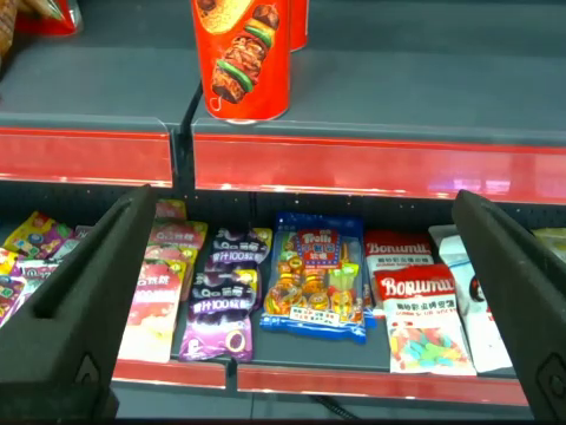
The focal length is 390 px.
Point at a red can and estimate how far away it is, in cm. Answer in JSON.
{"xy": [239, 25], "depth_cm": 23.5}
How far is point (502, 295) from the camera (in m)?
0.104
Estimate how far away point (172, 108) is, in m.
0.298
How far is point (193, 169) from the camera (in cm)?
29.6
